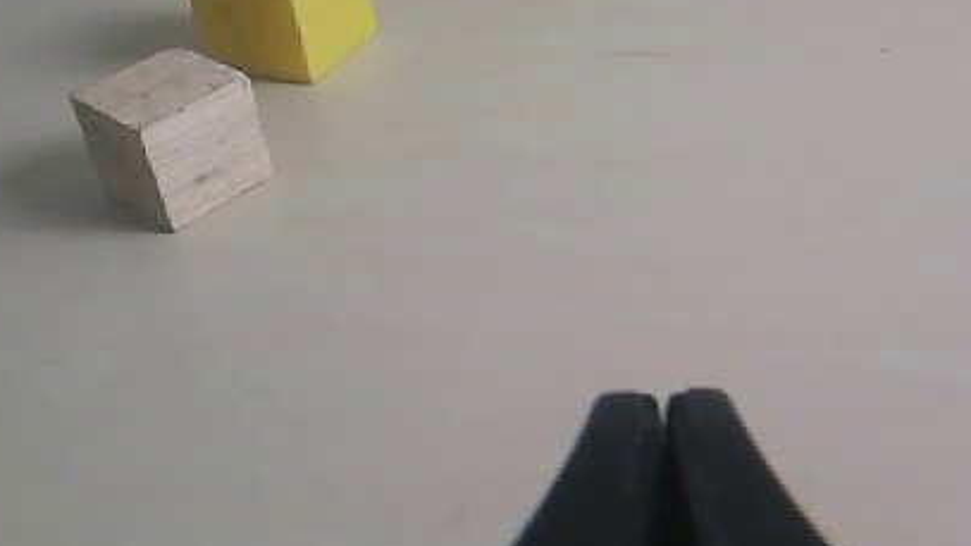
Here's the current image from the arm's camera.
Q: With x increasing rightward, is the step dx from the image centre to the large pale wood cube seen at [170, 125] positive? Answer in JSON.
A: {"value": "no"}
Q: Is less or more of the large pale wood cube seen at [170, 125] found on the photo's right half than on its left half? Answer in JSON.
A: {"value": "less"}
